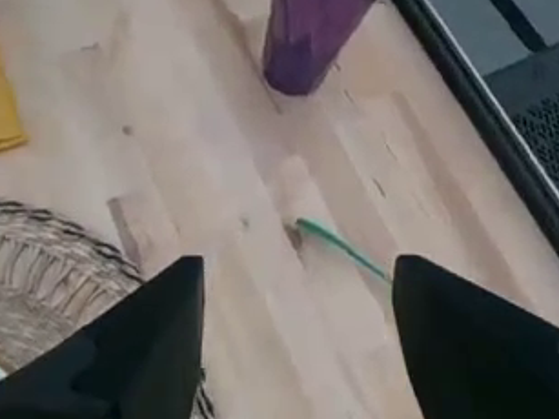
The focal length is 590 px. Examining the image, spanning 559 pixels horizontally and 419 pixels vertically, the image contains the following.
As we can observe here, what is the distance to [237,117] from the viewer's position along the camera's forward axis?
0.54 metres

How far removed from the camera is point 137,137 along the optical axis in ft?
1.68

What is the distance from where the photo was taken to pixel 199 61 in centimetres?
55.8

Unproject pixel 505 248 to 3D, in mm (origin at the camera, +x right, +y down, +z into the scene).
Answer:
(202, 34, 547)

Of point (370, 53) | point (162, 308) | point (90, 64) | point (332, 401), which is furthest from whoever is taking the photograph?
point (370, 53)

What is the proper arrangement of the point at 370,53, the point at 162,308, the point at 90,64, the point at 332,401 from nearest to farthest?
the point at 162,308 < the point at 332,401 < the point at 90,64 < the point at 370,53

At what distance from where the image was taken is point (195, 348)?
9.6 centimetres

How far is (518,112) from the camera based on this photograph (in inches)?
31.97

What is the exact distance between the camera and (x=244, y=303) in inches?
18.73

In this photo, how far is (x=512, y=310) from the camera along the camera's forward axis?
0.08 metres

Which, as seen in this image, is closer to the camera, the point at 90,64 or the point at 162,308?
the point at 162,308

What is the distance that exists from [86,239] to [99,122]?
110mm

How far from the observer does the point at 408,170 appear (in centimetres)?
55.9

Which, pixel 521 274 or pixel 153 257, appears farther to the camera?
pixel 521 274

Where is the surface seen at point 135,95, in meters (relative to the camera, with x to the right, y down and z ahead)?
(-0.132, -0.104, 0.528)

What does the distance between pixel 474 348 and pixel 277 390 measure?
396mm

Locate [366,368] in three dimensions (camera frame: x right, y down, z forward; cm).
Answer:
(6.7, 12.4, 47.7)

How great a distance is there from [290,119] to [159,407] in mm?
494

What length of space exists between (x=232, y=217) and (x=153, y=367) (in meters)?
0.43

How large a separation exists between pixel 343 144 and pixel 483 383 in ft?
1.59

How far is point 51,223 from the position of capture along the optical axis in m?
0.46

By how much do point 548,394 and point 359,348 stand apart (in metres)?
0.43
